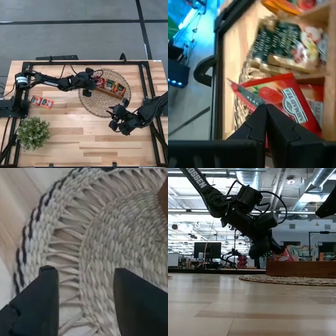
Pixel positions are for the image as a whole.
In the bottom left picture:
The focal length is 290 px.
Prompt: Is the surface at (110, 296) or the surface at (130, 200) the nearer one?
A: the surface at (110, 296) B: the surface at (130, 200)
Response: A

Prompt: Need to know the nearer one: the surface at (23, 325) or the surface at (6, 191).
A: the surface at (23, 325) B: the surface at (6, 191)
Response: A

Prompt: Checking: how far is the surface at (86, 250) from my camera right now?
A: 1896 millimeters B: 291 millimeters C: 1015 millimeters D: 544 millimeters
Response: B

